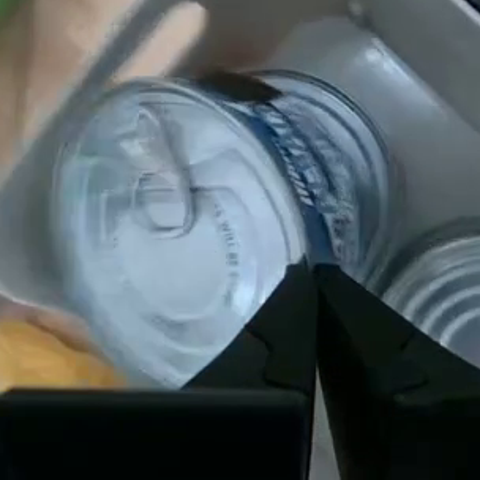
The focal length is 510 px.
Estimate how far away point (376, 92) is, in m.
0.185
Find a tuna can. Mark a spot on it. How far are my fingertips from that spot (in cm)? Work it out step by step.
Where the fingertips would meet: at (314, 284), depth: about 10.9 cm
Tuna can: at (187, 218), depth: about 11.9 cm
Forward = object depth - fingertip depth = 11.9 - 10.9 = 1.0 cm
Right of the fingertips: about -2.9 cm
Down from the fingertips: about -1.4 cm
Distance = sqrt(forward^2 + right^2 + down^2) = sqrt(1.0^2 + (-2.9)^2 + (-1.4)^2) = 3.4 cm
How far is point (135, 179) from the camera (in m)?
0.123
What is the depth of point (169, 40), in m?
0.214
